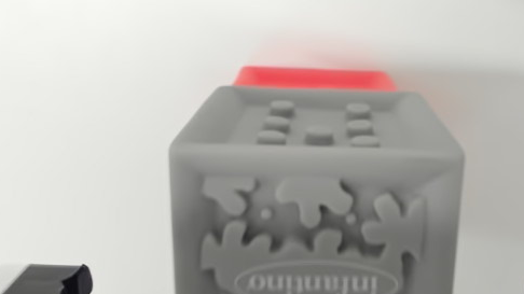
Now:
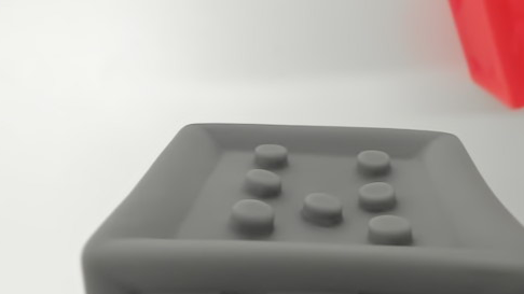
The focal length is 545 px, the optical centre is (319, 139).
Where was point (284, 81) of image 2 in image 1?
[31, 123]
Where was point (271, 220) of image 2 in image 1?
moved
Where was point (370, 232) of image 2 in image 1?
moved
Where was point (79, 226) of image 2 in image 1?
out of view
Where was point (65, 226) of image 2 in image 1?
out of view
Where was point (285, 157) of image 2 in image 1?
moved
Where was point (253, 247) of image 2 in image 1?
moved
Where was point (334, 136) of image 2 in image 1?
moved
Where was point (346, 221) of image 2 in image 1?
moved
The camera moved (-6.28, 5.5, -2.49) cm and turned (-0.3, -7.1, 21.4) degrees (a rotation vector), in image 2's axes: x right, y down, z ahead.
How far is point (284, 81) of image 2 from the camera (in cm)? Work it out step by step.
In image 1: (31, 123)
Lens distortion: small
With the camera's turn undone = (31, 123) rotated by (0.3, 7.1, -21.4) degrees = (124, 210)
Disparity in x = 124 - 284 = -160 px
Pixels from centre = 124 - 319 = -195 px
Depth = (focal length * move right - pixels from centre * move ahead) / disparity = (545 * (-6.28) - (-195) * (-2.49)) / (-160) = (-3422.6 - 485.55) / (-160) = -3908.15 / (-160) = 24.4 cm
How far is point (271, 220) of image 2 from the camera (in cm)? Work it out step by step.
In image 1: it moved, so can't triangulate
Depth: about 7.6 cm
